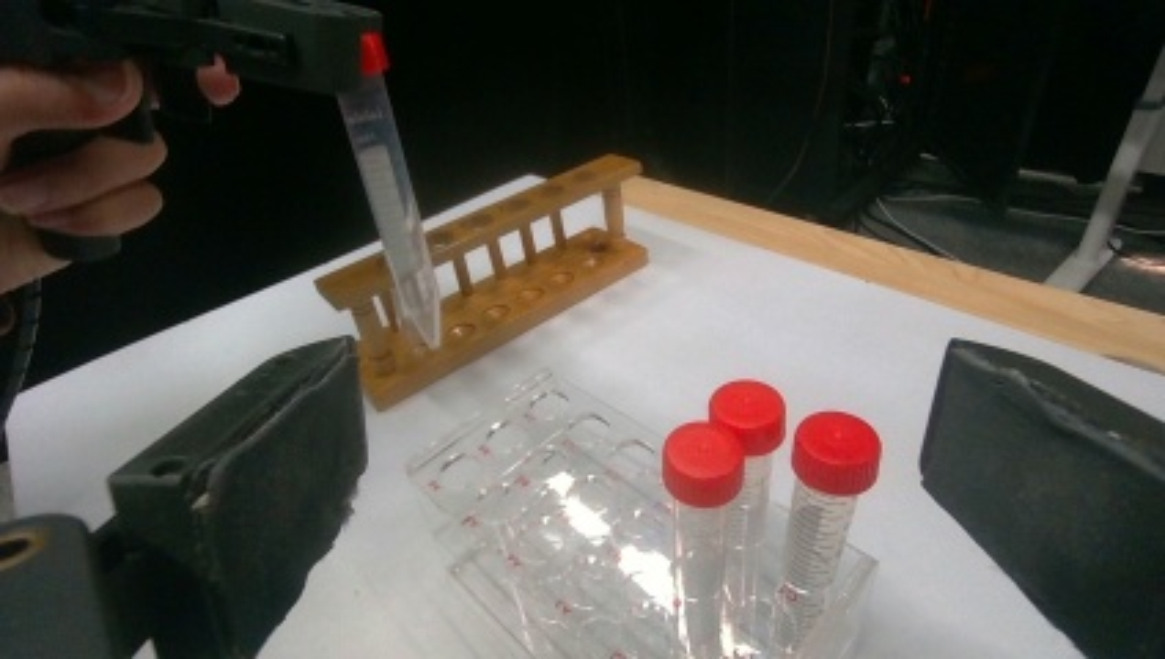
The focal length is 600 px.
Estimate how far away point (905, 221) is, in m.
1.732
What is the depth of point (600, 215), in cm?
57.7
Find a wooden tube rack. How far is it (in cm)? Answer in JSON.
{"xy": [528, 289], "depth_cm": 45.0}
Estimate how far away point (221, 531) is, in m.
0.060
